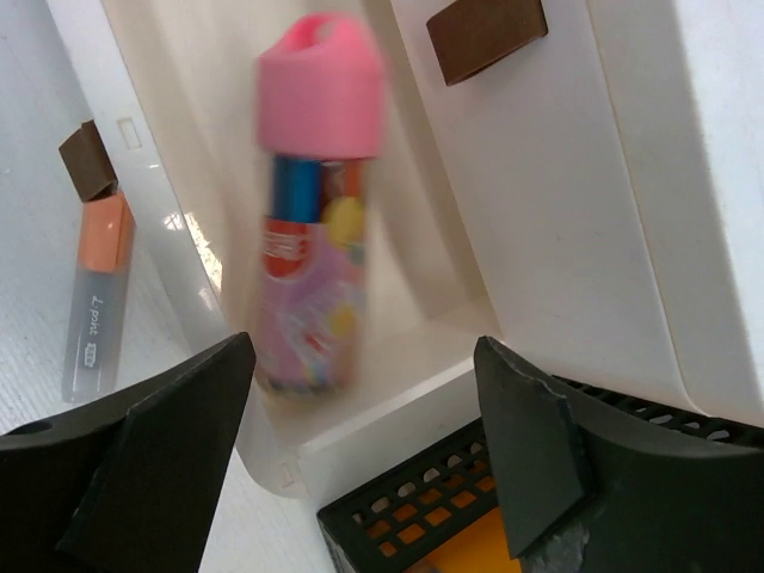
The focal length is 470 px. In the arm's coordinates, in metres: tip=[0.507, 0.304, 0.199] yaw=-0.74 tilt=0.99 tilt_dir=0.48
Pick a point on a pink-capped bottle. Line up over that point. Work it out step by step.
Pink-capped bottle: pixel (319, 118)
Going straight down, the gripper lands at: (330, 339)
Offset right in the image ≈ -0.015 m
Offset up in the image ≈ 0.070 m
Image right, in the arm's axes = (cos(yaw), sin(yaw)) = (cos(-0.74), sin(-0.74)) = (0.738, -0.674)
Image up, in the arm's axes = (-sin(yaw), cos(yaw)) = (0.674, 0.738)
Move = offset right × image right + offset up × image up = -0.015 × (0.738, -0.674) + 0.070 × (0.674, 0.738) = (0.036, 0.062) m
Goal = tip + move = (0.507, 0.304) + (0.036, 0.062) = (0.543, 0.366) m
Length of the move = √(0.036² + 0.062²) = 0.072 m
Lined up before the move (within 0.02 m)? 0.072 ≥ 0.02, so no
